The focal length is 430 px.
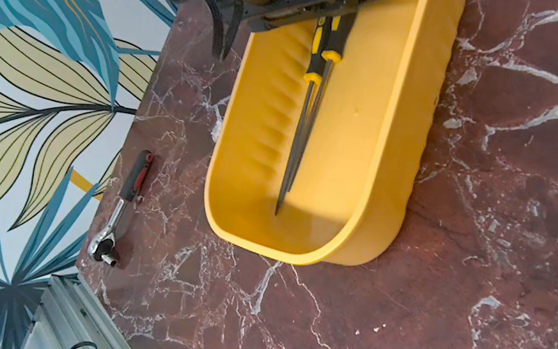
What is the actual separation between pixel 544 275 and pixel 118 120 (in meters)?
0.655

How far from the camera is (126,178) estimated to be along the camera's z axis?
0.629m

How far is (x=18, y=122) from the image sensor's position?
0.645 metres

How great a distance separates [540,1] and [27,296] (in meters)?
0.757

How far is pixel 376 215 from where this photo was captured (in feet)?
0.843

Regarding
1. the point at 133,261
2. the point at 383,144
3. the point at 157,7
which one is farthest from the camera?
the point at 157,7

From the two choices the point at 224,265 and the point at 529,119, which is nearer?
the point at 529,119

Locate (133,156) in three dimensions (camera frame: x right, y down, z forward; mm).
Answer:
(-202, -19, 632)

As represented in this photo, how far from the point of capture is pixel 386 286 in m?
0.285

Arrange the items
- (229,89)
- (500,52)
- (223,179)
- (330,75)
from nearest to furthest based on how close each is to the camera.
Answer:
(500,52)
(223,179)
(330,75)
(229,89)

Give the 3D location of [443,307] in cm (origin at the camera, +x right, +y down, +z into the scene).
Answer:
(10.3, 7.7, 25.3)

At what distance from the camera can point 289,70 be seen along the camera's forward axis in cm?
40.1

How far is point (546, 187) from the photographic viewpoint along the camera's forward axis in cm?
23.5

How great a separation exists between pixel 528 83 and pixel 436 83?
0.186ft

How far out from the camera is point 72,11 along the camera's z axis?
658 mm

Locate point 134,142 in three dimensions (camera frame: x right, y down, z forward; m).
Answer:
(-0.203, -0.038, 0.645)

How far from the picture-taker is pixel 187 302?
1.441 feet

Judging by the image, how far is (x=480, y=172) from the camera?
0.266m

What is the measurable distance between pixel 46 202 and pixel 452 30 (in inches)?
24.47

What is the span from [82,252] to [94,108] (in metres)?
0.204

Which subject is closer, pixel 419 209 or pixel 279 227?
pixel 419 209

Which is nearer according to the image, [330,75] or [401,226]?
[401,226]

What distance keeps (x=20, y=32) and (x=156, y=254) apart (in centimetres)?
34.6
